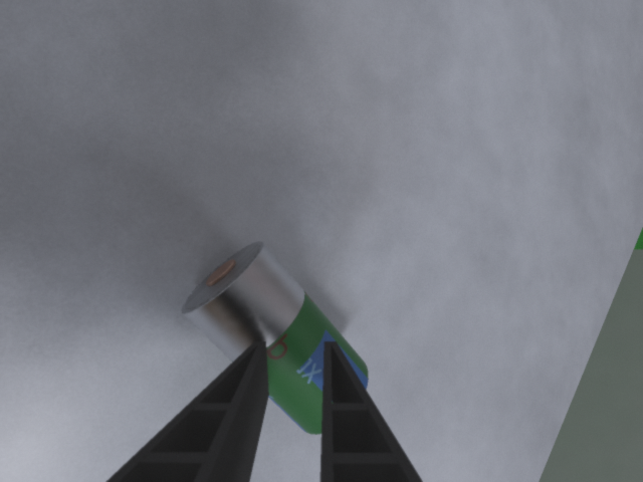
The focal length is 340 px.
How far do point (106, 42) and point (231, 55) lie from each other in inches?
1.58

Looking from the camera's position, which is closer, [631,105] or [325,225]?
[325,225]

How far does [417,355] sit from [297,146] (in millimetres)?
117

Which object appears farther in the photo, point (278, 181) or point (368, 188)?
point (368, 188)

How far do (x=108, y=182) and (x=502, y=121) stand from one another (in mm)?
213

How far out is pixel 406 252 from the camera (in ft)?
0.556

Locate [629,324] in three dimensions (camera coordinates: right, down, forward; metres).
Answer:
(0.478, 0.130, 0.530)

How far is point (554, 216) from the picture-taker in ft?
0.775

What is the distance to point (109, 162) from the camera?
10.9 cm

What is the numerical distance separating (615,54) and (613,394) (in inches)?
17.62

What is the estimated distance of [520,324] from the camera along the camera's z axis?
0.215 m

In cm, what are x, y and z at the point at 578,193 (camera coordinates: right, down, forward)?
(19.0, -3.5, 25.3)

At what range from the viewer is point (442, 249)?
182 millimetres

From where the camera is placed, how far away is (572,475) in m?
0.442

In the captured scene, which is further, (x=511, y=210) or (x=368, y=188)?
(x=511, y=210)

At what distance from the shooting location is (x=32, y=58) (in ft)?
0.327

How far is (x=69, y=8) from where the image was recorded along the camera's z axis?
104 mm
